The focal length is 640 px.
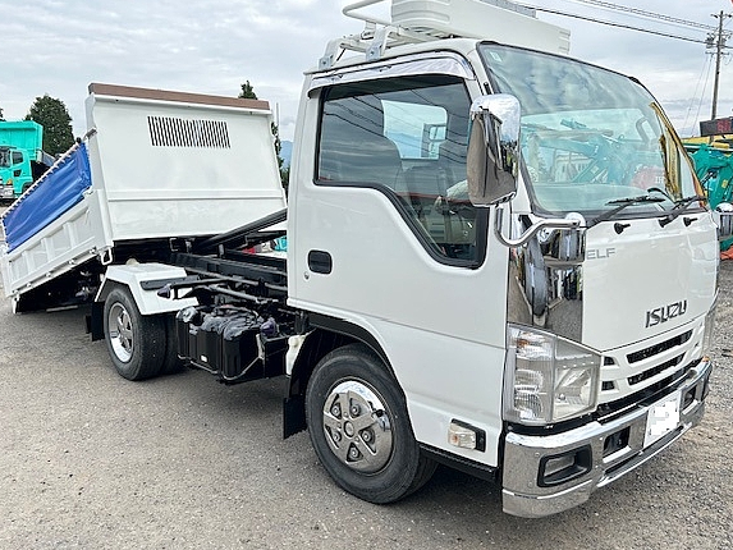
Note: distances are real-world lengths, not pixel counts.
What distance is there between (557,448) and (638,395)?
717mm

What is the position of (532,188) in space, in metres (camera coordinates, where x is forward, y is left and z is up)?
(2.69, -0.70, 0.36)

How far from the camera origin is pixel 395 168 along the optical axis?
320 cm

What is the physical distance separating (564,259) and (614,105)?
1.30m

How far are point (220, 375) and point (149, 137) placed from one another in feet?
8.78

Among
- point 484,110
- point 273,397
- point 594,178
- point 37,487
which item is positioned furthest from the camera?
point 273,397

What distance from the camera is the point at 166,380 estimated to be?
5555 mm

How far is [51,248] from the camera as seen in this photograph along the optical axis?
6.54m

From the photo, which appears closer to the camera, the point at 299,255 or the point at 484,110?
the point at 484,110

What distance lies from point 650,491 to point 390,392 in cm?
164

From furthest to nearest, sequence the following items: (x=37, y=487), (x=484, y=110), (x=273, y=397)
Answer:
(x=273, y=397) > (x=37, y=487) > (x=484, y=110)

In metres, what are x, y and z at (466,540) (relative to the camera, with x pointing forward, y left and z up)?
(3.16, -0.49, -1.31)

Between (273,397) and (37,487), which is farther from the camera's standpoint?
(273,397)

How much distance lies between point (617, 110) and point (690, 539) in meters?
2.18

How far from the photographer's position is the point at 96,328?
19.8ft

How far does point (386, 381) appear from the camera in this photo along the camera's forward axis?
324 cm

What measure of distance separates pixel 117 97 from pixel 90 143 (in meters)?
0.48

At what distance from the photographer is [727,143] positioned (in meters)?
13.4

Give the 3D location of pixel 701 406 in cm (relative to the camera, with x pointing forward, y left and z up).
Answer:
(357, -186, -73)

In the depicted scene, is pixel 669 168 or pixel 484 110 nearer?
pixel 484 110

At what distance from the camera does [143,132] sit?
19.2ft

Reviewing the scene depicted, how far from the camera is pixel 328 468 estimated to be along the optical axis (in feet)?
11.9

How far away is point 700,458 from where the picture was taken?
157 inches
